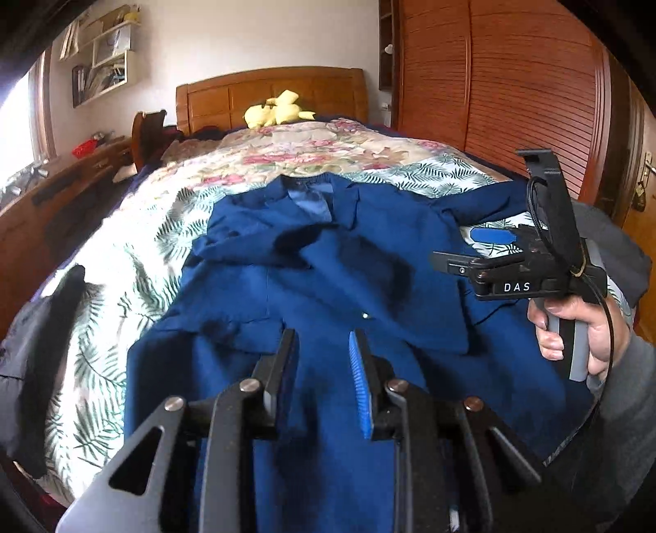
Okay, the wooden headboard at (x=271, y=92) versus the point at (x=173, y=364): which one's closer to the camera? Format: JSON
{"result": "point at (x=173, y=364)"}
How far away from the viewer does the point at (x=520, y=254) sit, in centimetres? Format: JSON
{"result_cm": 14.1}
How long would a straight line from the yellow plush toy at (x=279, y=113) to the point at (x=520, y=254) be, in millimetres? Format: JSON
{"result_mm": 1708}
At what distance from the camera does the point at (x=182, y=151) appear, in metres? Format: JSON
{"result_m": 1.169}
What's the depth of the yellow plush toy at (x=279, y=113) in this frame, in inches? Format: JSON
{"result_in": 55.8}
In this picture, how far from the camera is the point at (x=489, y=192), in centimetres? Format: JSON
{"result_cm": 51.5}
